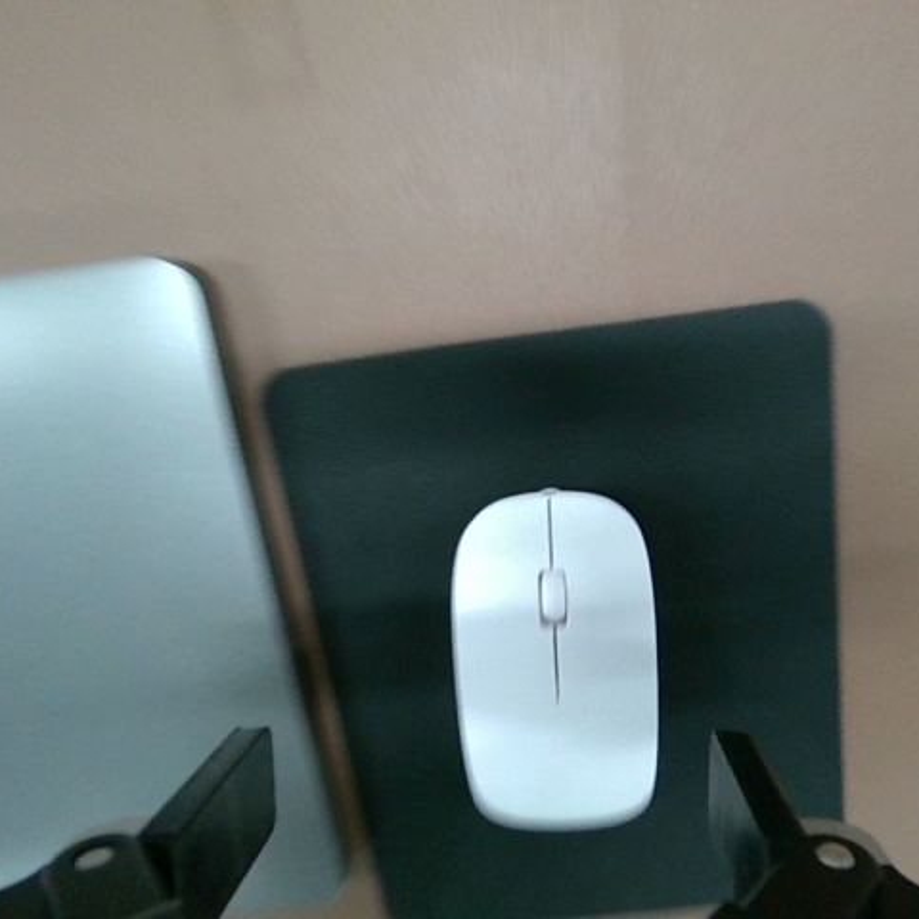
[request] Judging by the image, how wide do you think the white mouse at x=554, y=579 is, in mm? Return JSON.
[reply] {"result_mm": 60}
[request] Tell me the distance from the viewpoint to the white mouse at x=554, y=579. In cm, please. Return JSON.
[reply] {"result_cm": 21.6}
